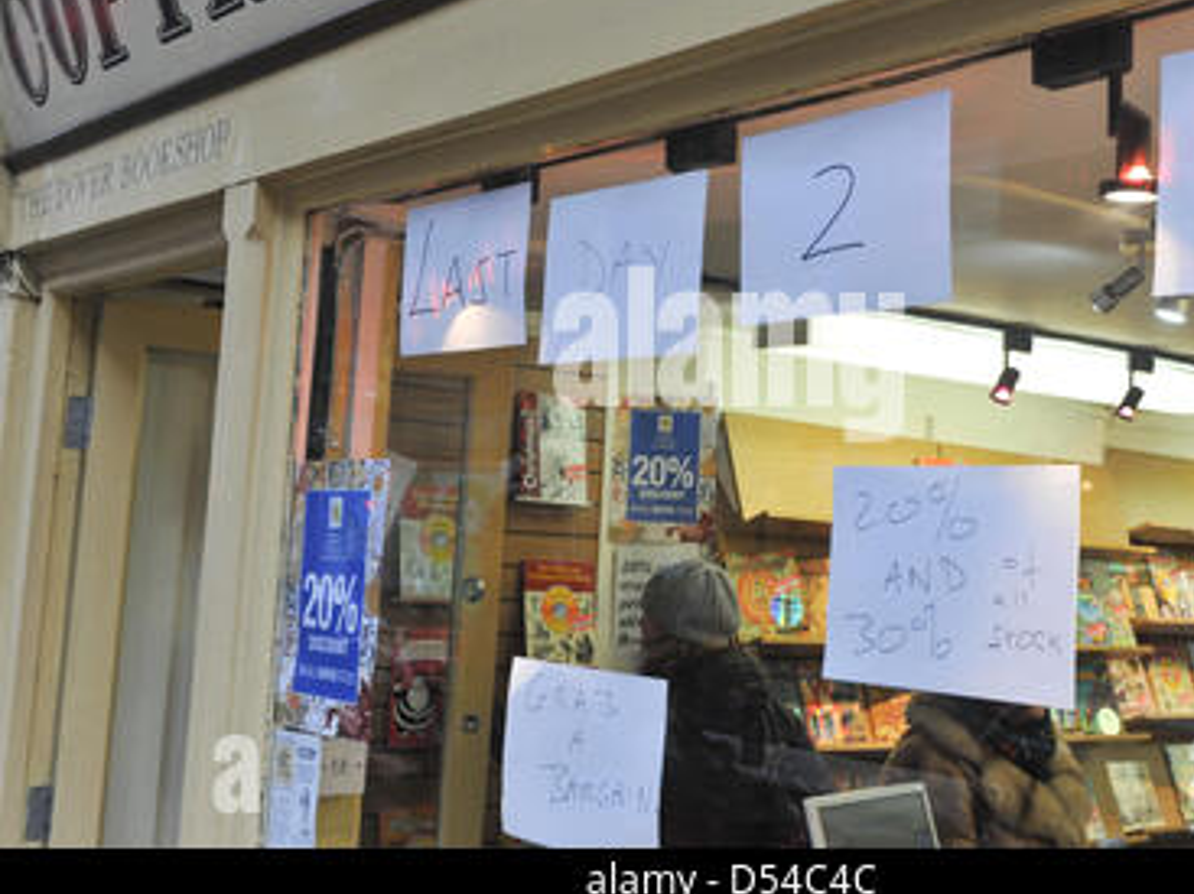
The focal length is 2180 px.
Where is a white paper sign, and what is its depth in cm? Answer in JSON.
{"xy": [954, 580], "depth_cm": 369.8}
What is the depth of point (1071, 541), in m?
3.670
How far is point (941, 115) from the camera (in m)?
3.793
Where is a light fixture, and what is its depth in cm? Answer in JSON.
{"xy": [1133, 160], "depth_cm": 356.9}
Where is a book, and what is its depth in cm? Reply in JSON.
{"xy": [427, 541], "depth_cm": 485.9}
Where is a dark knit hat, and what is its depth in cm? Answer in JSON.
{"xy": [694, 603], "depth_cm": 434.3}
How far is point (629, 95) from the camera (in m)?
4.233
